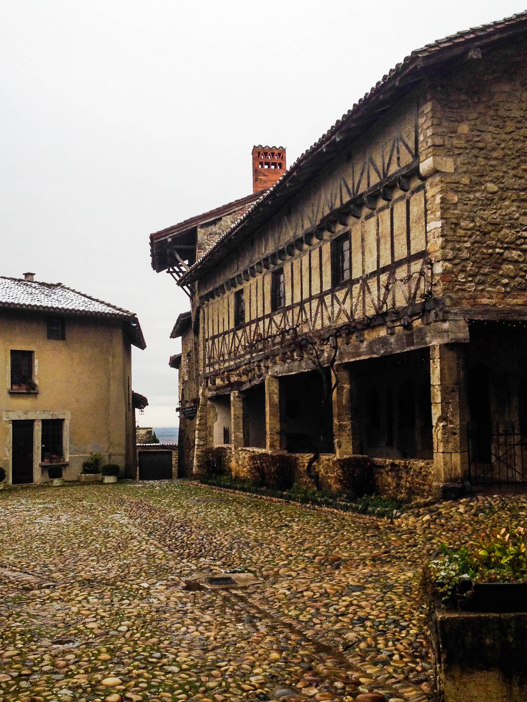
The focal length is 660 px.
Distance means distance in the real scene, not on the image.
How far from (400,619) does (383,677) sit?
1.22 m

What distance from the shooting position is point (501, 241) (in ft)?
39.4

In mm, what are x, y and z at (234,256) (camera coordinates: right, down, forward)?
(-996, -3204, 22625)

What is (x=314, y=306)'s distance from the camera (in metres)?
16.7

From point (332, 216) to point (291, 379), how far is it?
696 centimetres

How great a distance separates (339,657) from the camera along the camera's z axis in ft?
17.0

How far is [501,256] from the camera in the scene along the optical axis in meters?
12.0

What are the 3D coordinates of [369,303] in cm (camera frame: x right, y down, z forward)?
(226, -101, 1407)

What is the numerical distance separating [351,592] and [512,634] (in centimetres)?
335

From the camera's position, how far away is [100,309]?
1054 inches

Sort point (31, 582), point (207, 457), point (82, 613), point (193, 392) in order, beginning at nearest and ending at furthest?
1. point (82, 613)
2. point (31, 582)
3. point (207, 457)
4. point (193, 392)

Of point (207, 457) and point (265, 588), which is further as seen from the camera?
point (207, 457)

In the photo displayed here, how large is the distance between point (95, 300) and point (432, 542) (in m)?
22.4

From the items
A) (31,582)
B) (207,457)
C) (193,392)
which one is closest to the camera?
(31,582)

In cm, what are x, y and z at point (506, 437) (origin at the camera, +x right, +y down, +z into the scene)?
(503, 180, 1360)

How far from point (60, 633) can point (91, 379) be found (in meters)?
21.4

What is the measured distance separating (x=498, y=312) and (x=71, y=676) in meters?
9.46

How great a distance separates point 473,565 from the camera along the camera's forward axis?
4.22 metres

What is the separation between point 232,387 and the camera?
22493 millimetres

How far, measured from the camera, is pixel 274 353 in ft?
61.9

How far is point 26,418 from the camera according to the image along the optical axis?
81.8ft

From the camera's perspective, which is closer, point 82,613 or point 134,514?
point 82,613

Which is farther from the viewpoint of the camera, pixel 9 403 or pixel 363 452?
pixel 9 403
